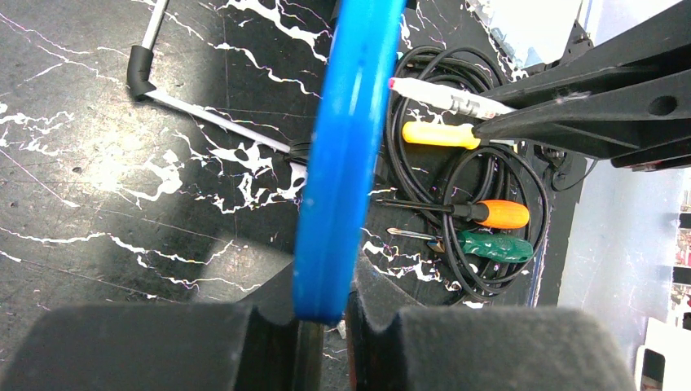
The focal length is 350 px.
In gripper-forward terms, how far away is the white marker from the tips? 5.9 centimetres
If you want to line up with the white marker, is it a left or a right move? right
